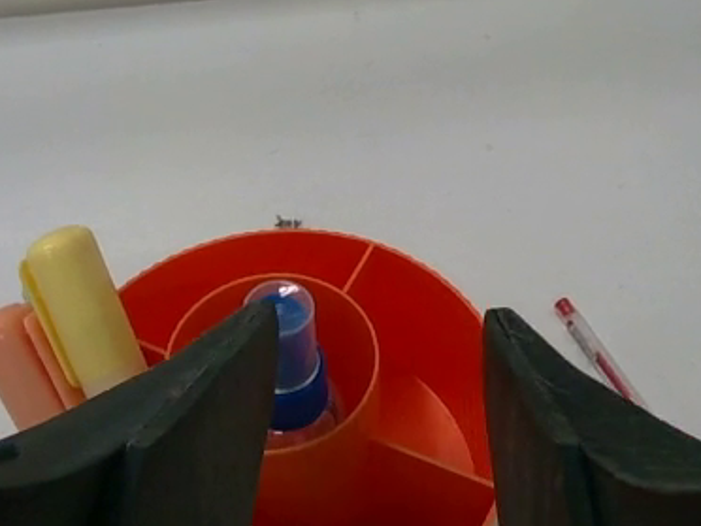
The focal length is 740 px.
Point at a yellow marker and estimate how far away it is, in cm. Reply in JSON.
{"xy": [65, 276], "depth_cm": 19.7}
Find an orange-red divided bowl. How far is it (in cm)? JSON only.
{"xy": [400, 470], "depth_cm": 22.3}
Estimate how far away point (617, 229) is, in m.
0.421
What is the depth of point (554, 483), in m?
0.076
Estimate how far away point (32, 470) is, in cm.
6.6
